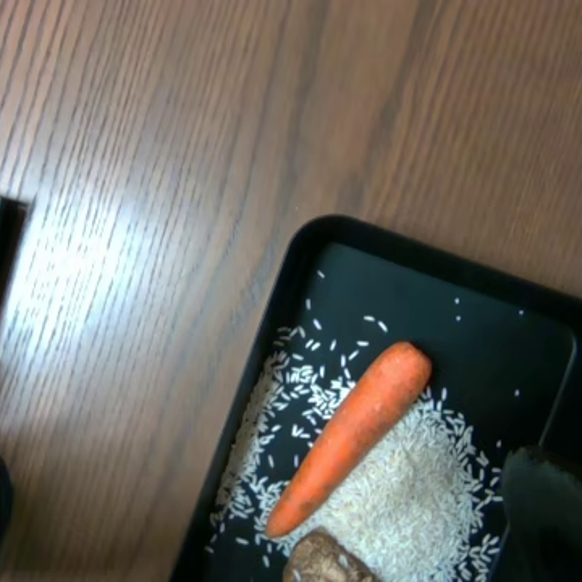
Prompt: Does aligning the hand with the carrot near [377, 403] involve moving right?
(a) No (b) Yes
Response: b

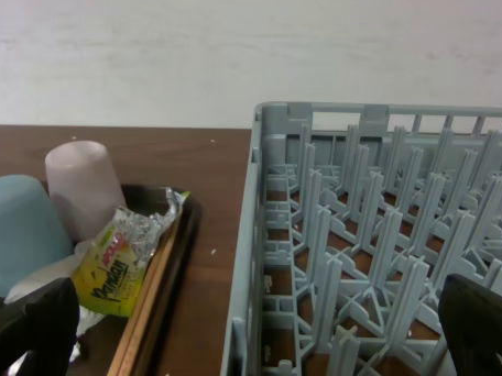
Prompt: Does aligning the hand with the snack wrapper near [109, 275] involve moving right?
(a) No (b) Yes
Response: a

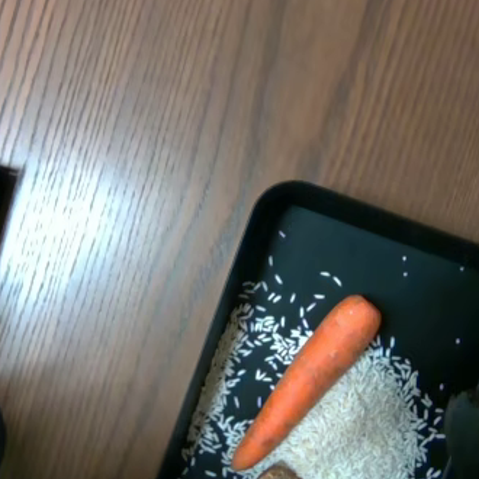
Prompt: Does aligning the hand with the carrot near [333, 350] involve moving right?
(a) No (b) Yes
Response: b

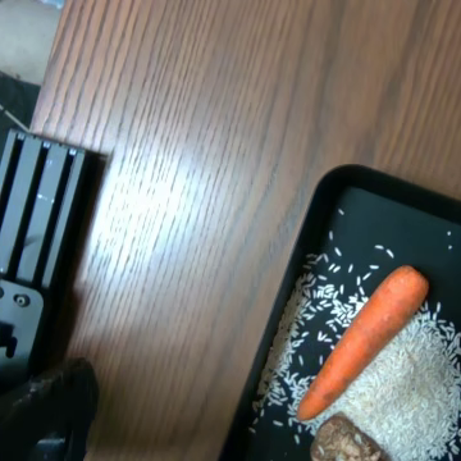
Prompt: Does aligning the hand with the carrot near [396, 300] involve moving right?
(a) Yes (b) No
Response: a

